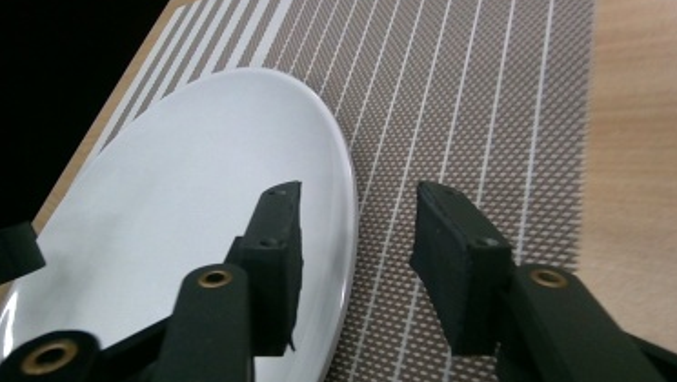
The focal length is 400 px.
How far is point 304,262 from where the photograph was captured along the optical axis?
0.122 metres

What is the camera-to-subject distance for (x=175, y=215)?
0.610 feet

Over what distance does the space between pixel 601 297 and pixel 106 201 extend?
0.745ft

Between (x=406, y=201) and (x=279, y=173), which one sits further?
(x=279, y=173)

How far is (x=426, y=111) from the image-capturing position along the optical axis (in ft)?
0.467

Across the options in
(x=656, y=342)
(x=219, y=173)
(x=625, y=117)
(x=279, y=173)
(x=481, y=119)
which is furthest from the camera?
(x=219, y=173)

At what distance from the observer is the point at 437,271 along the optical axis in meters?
0.082

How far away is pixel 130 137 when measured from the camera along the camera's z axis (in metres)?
0.219

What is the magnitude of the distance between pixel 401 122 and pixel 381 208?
0.035m

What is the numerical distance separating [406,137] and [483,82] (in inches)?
1.24

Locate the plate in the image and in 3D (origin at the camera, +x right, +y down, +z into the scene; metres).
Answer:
[179,210], at (-0.076, 0.009, 0.186)

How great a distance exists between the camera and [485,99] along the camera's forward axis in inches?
5.23

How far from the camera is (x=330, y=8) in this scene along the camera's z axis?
209mm

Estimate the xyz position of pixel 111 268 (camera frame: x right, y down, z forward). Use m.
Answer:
(-0.113, 0.039, 0.193)

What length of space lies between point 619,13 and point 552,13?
0.76 inches

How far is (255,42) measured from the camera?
232 millimetres

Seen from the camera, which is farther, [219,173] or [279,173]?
[219,173]

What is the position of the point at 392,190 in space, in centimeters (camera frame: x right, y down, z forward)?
(1.8, 0.0, 13.4)
